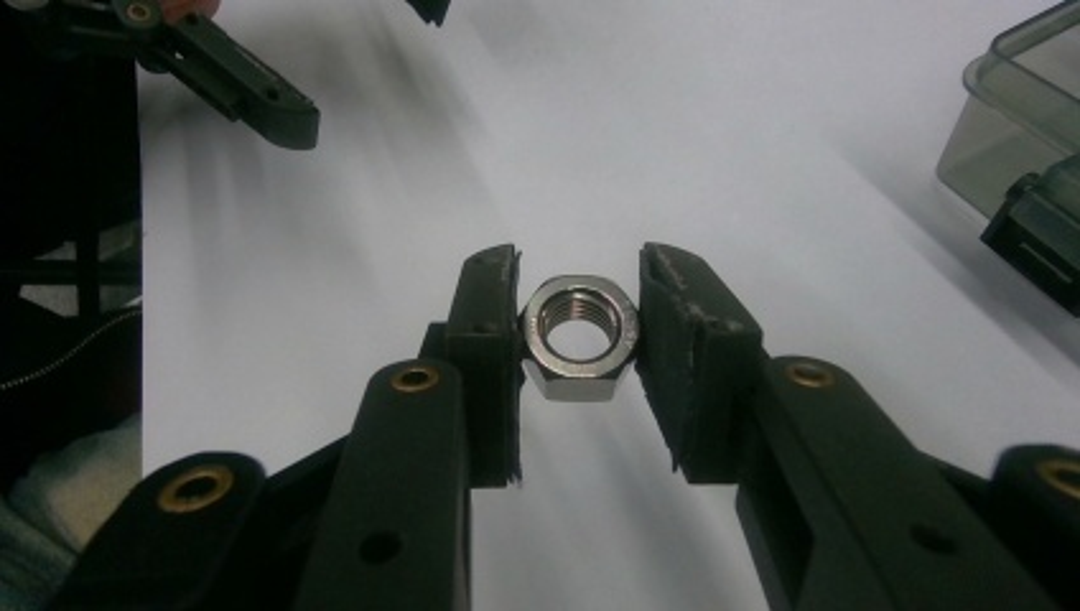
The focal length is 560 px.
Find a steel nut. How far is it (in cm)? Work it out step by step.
Pixel: (574, 299)
Edge pixels: (580, 276), (580, 400)
Apparent span = 400 − 276 = 124 px
Real span ≈ 2.1 cm
Distance from the camera = focal length × real span / apparent span = 560 × 2.1 / 124 = 9.5 cm
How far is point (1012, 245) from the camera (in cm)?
12.7
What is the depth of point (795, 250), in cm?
15.3
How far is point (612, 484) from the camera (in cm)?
13.6
